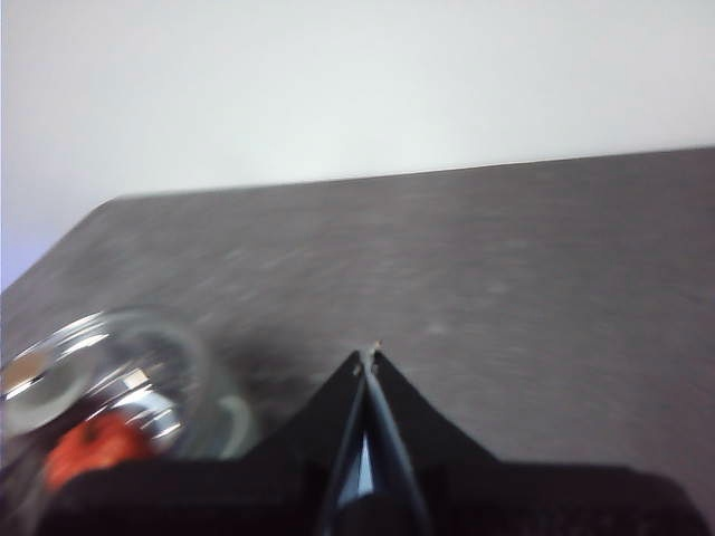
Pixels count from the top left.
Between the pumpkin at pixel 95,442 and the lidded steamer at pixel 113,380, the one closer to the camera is the pumpkin.
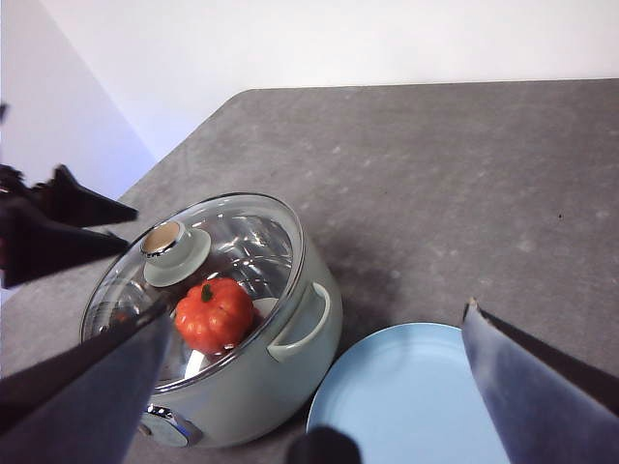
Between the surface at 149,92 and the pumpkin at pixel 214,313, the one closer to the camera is the pumpkin at pixel 214,313.
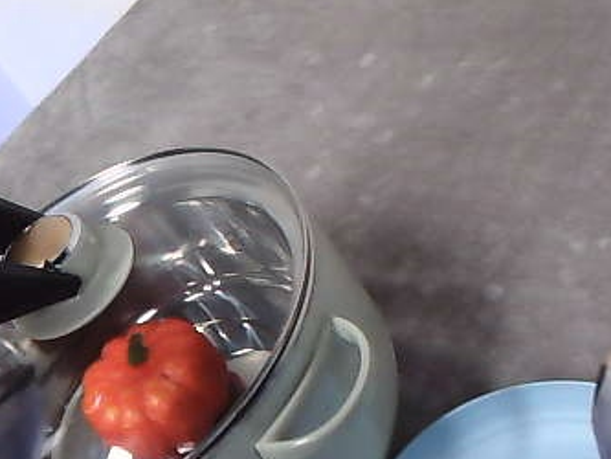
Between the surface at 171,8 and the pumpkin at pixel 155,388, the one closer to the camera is the pumpkin at pixel 155,388.
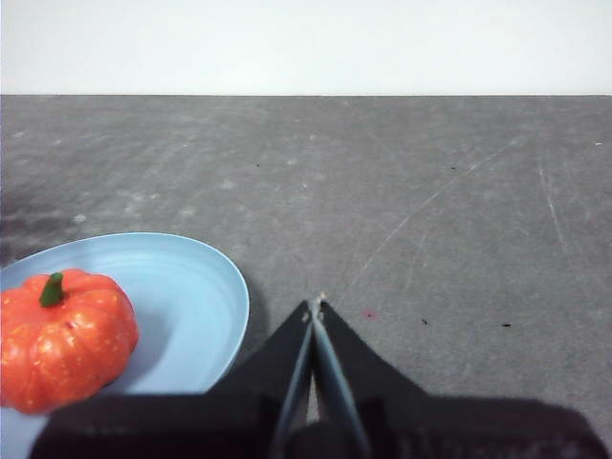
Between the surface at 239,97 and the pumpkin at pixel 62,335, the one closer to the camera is the pumpkin at pixel 62,335.
